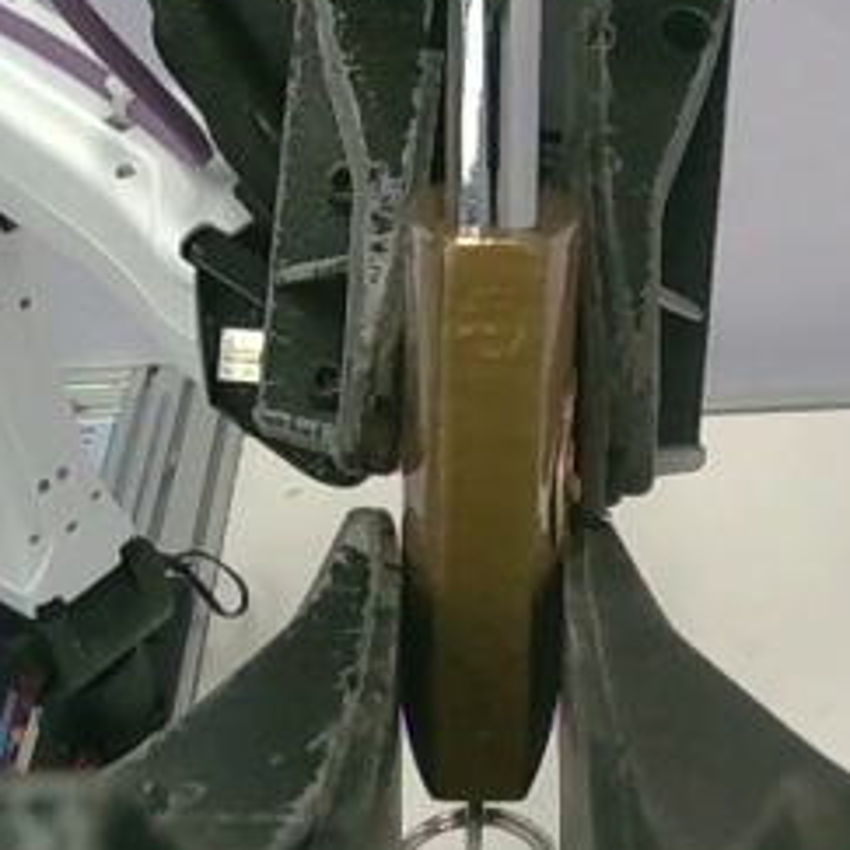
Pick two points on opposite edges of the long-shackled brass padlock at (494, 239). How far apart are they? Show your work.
Physical size ≈ 1.4 cm
Edges: (409, 237), (577, 241)
Size in the image = sqrt((577 - 409)^2 + (241 - 237)^2) = 168 px
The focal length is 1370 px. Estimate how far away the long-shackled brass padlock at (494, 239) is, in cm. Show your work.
Depth = focal length * physical size / size in the image = 1370 * 1.4 / 168 = 11.4 cm
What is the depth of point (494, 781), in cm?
12.3
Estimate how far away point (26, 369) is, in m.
0.58
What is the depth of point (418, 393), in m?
0.12
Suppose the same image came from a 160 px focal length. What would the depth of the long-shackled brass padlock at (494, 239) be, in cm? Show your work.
Depth = focal length * physical size / size in the image = 160 * 1.4 / 168 = 1.3 cm
